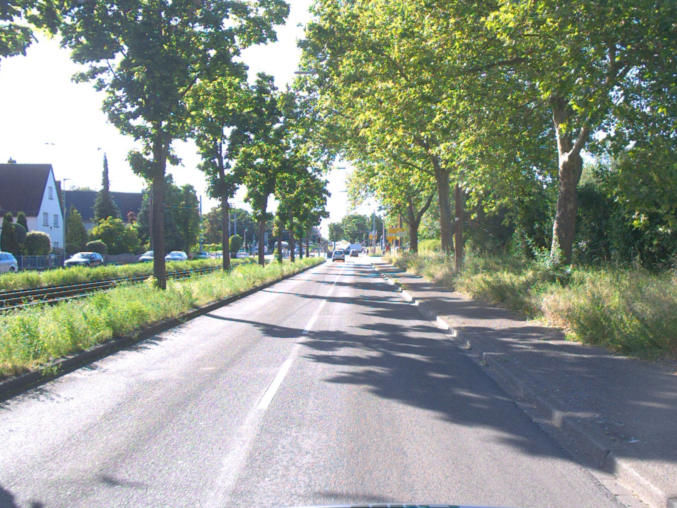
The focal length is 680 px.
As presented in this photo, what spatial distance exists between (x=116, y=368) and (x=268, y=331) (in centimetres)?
405

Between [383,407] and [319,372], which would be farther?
[319,372]

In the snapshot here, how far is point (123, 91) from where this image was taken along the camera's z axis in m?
15.8

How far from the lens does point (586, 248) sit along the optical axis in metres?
28.8

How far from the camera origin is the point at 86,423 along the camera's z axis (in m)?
6.17

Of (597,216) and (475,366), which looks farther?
(597,216)

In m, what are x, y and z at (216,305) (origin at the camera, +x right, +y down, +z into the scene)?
(-3.21, 1.29, 18.24)

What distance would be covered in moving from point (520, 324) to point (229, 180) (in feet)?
57.9

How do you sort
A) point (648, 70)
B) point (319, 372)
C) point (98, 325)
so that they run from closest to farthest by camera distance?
point (319, 372), point (648, 70), point (98, 325)

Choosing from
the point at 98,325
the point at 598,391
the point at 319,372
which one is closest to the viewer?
the point at 598,391

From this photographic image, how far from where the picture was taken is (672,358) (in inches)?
324

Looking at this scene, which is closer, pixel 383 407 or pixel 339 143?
pixel 383 407

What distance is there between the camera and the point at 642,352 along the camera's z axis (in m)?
8.57

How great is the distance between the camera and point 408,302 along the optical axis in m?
20.2

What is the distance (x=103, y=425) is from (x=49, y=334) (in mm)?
4249

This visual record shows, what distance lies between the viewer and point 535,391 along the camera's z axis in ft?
23.5

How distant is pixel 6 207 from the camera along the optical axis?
6668 centimetres

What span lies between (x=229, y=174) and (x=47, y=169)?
49.4m

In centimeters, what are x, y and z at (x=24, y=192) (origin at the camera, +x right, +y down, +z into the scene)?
(-3080, -573, 6858)

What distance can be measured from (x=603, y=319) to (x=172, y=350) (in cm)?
656

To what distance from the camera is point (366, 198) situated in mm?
57271

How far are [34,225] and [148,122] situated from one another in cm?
5588

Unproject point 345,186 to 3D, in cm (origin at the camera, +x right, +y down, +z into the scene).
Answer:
(62, -576, 6141)
